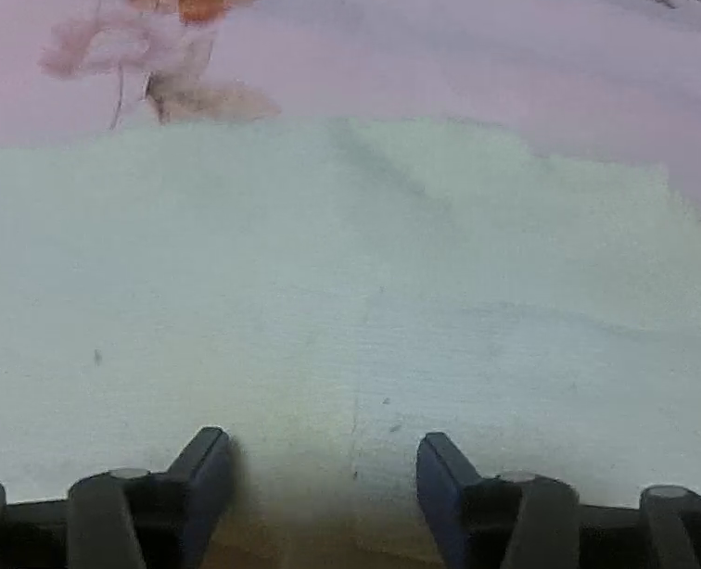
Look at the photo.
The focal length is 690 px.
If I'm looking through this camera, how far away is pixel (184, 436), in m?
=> 0.165
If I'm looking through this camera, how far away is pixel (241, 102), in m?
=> 0.247
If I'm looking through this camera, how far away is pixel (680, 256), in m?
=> 0.237
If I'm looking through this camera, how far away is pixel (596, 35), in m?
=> 0.331
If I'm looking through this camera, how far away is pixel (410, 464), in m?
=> 0.170
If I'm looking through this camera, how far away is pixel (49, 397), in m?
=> 0.165
